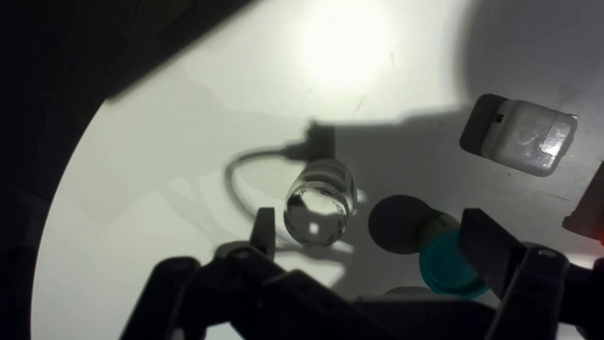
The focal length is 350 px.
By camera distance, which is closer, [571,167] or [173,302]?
[173,302]

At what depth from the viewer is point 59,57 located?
110.8 cm

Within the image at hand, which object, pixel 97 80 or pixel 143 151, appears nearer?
pixel 143 151

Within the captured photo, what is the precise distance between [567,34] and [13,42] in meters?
1.46

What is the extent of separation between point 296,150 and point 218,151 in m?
0.07

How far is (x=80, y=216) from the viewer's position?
1.130ft

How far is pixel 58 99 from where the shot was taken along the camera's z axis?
1140 millimetres

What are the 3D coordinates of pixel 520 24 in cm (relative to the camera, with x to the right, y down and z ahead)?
(15.5, -10.6, 24.8)

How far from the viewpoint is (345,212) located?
0.20 meters

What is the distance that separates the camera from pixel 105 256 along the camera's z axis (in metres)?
0.35

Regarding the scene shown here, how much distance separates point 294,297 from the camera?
8.7 centimetres

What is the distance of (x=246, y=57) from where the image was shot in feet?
0.94

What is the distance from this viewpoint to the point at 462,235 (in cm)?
15.8

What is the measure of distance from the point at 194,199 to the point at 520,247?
10.39 inches

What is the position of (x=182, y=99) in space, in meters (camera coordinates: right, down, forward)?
(-0.105, -0.063, 0.302)

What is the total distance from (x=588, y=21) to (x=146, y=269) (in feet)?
1.38

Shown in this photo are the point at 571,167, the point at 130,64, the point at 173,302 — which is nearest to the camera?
the point at 173,302

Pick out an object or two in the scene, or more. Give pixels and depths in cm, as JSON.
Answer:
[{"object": "teal-lidded green cup", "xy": [448, 265], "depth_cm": 23.6}, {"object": "white bottle", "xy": [317, 212], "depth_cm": 20.5}]
